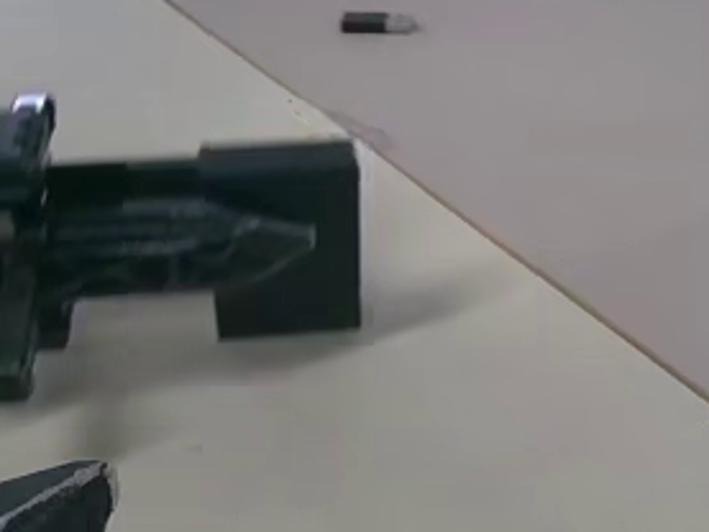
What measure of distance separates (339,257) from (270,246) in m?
0.026

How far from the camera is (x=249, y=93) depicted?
0.446 m

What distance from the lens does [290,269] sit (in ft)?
0.974

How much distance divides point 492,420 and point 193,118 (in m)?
0.210

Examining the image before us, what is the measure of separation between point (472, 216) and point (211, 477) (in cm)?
14.9

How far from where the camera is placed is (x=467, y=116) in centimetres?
42.7

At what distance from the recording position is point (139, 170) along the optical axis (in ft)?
0.915

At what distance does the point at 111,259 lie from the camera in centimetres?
27.0

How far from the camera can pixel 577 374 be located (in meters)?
0.299

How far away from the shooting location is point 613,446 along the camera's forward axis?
0.275m

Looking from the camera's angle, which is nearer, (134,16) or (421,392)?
(421,392)

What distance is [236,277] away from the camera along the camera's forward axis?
0.917 feet

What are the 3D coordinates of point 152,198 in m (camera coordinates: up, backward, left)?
(0.018, -0.276, 0.054)

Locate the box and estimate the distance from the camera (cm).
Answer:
[328,239], 29.3 cm

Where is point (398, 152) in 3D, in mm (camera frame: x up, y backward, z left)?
(44, -405, -17)

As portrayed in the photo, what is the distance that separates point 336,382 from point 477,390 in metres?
0.041

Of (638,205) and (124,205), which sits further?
(638,205)

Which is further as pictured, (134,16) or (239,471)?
(134,16)
